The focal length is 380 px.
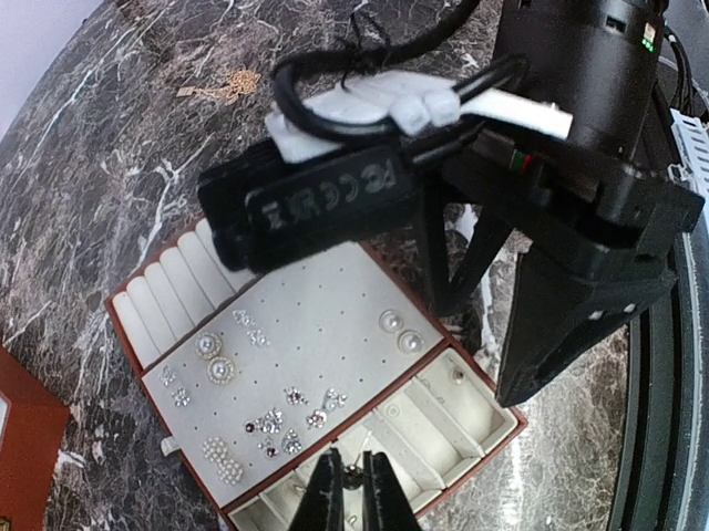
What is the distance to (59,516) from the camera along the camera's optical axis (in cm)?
18.7

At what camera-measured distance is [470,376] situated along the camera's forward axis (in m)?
0.185

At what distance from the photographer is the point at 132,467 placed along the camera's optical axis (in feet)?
0.648

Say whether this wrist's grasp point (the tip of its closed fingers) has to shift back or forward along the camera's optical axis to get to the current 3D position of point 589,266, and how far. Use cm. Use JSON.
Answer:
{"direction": "back", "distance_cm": 1.7}

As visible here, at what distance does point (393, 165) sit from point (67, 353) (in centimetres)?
28.3

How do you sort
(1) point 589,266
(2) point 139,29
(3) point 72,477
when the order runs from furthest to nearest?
(2) point 139,29, (3) point 72,477, (1) point 589,266

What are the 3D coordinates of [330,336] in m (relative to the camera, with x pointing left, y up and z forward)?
(0.007, -0.035, 0.190)

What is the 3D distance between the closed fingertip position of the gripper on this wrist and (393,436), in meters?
0.090

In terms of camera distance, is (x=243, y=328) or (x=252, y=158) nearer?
(x=252, y=158)

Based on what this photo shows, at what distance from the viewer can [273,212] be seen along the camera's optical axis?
7.9cm

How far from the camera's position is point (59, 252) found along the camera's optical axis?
0.873 feet

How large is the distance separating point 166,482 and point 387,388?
15.2cm

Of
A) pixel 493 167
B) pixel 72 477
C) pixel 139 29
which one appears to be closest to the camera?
pixel 493 167

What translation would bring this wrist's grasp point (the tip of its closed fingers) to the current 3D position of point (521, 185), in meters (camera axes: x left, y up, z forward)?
(-0.045, 0.076, 0.001)

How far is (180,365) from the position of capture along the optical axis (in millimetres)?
194

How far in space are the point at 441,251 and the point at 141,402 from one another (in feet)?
0.672

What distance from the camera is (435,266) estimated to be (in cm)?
16.6

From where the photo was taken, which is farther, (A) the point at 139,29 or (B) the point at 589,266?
(A) the point at 139,29

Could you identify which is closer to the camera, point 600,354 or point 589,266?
point 589,266

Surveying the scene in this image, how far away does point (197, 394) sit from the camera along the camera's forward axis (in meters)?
0.187

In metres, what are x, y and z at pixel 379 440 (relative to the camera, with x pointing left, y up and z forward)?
(-0.018, -0.091, 0.185)

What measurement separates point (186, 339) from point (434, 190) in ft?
0.504

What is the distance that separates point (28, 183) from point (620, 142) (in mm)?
486

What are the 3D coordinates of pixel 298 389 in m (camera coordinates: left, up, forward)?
(0.023, -0.061, 0.182)

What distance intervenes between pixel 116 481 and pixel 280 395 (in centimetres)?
14.5

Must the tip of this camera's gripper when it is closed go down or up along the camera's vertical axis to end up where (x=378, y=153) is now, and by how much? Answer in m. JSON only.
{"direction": "up", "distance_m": 0.079}

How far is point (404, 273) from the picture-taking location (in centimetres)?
22.0
